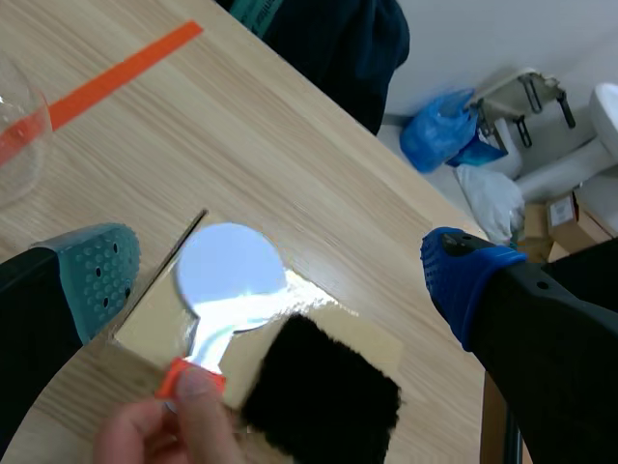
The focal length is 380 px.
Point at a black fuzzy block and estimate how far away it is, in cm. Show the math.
Position in the image: (321, 403)
Edge pixels: (262, 364), (387, 444)
Span in pixels = sqrt((387 - 262)^2 + (444 - 364)^2) = 148 px
Actual span ≈ 9.3 cm
Distance = focal length * actual span / span in pixels = 380 * 9.3 / 148 = 23.9 cm
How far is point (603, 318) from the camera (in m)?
0.062
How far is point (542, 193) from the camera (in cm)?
202.0
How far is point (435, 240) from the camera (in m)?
0.112
